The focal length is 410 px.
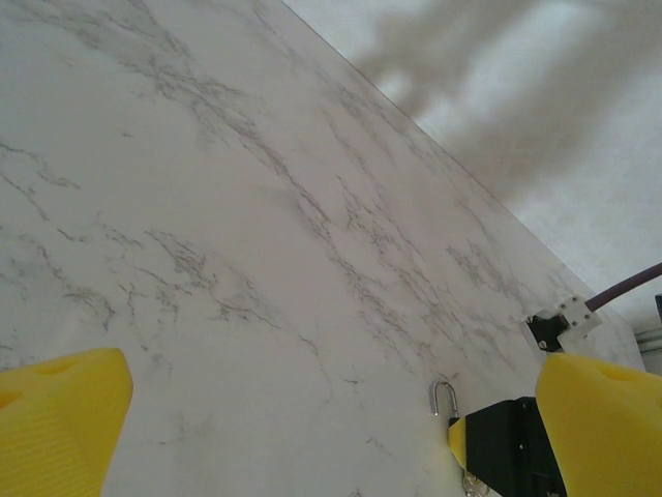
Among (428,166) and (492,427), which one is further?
(428,166)

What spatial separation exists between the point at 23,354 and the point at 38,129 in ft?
0.40

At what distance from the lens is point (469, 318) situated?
1.360 ft

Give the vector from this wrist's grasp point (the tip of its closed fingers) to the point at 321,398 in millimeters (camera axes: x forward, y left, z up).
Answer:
(167, 6, -68)

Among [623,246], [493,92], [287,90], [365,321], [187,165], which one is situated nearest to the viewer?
[187,165]

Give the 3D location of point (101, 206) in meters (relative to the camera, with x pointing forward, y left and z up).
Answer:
(0.223, 0.126, 0.022)

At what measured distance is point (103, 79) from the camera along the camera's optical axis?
25.7 centimetres

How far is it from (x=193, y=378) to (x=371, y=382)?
13.3cm

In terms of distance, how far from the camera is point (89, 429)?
80 mm

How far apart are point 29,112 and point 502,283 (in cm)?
48.0

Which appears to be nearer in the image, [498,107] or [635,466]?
[635,466]

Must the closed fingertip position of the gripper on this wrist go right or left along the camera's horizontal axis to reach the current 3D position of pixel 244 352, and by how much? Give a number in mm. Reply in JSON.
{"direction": "left", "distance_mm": 52}

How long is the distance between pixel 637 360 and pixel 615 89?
0.52 metres

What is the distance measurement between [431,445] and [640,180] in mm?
459

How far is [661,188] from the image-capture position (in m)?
0.53

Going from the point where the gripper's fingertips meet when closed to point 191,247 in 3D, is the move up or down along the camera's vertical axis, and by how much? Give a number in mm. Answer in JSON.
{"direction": "up", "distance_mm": 29}

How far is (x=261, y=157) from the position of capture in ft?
1.04

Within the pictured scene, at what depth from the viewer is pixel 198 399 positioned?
0.701 feet

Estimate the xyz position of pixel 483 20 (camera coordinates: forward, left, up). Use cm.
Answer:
(41.5, -15.9, 23.4)

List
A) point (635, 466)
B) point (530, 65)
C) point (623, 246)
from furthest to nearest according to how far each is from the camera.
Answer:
1. point (623, 246)
2. point (530, 65)
3. point (635, 466)

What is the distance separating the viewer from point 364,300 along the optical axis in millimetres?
327

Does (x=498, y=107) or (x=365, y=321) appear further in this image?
(x=498, y=107)

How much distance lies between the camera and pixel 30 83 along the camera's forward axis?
0.23 m

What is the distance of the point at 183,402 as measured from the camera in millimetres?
208

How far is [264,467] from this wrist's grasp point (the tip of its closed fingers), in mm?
160

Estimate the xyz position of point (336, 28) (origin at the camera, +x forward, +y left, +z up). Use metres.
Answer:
(0.450, -0.008, 0.244)

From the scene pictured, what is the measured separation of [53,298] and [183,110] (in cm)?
15.9
